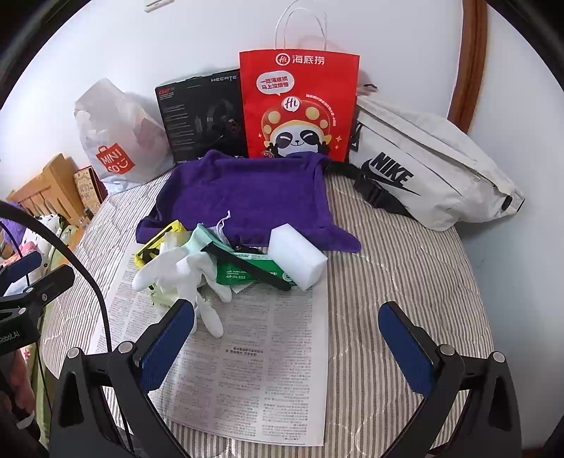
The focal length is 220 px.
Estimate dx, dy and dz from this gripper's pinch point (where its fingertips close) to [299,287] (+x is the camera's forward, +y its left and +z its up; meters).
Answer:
(0.170, -0.016, -0.031)

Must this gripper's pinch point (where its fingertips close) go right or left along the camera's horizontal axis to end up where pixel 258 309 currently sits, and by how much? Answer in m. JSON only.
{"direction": "left", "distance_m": 0.039}

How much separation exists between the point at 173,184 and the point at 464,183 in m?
0.573

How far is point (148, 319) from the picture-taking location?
0.864 ft

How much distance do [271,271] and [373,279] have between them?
6.08 inches

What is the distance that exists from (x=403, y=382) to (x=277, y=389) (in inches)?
6.39

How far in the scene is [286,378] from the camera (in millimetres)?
220

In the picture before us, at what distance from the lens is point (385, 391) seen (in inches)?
7.90

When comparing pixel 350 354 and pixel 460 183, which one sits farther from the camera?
pixel 460 183

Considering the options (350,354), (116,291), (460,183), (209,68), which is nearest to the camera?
(350,354)

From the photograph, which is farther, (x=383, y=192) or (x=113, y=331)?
(x=383, y=192)

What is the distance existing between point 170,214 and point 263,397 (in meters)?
0.367

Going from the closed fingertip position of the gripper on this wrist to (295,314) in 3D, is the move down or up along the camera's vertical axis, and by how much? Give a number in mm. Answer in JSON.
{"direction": "down", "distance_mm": 63}

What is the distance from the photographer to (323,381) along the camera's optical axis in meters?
0.216

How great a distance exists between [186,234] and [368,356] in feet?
1.010

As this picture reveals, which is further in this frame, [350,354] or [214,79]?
[214,79]

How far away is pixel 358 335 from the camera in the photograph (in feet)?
0.838

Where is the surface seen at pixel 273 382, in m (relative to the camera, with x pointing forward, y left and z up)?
(0.216, 0.015, -0.170)

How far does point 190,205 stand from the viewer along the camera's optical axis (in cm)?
41.0

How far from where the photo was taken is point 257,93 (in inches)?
14.38

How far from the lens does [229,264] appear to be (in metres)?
0.299

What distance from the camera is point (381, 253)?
338 millimetres

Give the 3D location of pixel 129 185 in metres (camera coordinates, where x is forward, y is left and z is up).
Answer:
(0.465, 0.430, 0.147)

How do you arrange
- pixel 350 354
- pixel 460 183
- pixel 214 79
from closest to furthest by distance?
pixel 350 354, pixel 460 183, pixel 214 79

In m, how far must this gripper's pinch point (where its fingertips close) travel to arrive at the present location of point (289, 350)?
0.152

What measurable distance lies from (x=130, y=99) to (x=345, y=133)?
51.5 cm

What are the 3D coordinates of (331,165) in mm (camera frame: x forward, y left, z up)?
(462, -101, 166)
